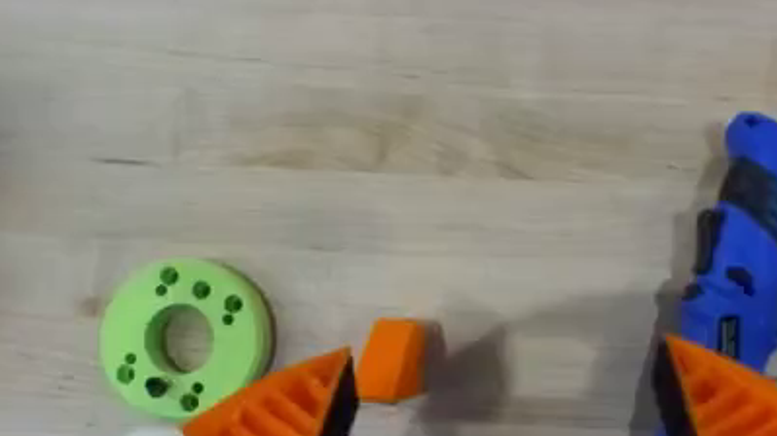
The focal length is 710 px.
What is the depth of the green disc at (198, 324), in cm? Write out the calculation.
True size ≈ 9.2 cm
Opposite edges: (107, 377), (257, 291)
Apparent size = √((257 − 107)² + (377 − 291)²) = 173 px
Distance = focal length × true size ÷ apparent size = 710 × 9.2 ÷ 173 = 37.8 cm
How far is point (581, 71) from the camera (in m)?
0.406
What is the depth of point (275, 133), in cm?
40.8
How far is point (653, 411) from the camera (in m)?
0.393
